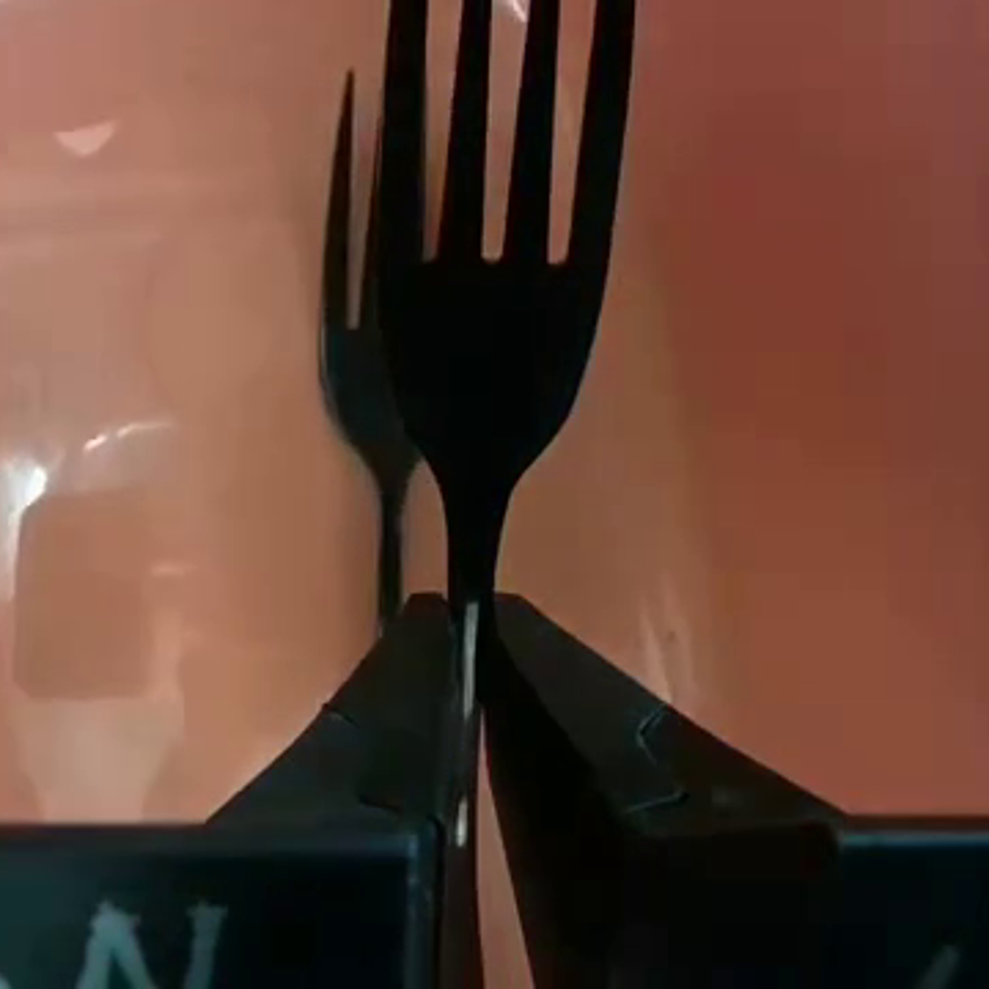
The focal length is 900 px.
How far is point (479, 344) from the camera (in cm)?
10.6
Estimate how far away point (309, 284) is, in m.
0.15
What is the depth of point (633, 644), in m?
0.16
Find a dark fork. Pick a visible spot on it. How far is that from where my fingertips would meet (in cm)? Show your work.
Where the fingertips would meet: at (486, 642), depth ~ 10.9 cm
Dark fork: at (487, 320), depth ~ 10.6 cm
Ahead = object depth - fingertip depth = 10.6 - 10.9 = -0.3 cm
Right of the fingertips ~ 0.0 cm
Down from the fingertips ~ -3.9 cm
Straight-line distance = sqrt(ahead**2 + right**2 + down**2) = sqrt((-0.3)**2 + 0.0**2 + (-3.9)**2) = 3.9 cm
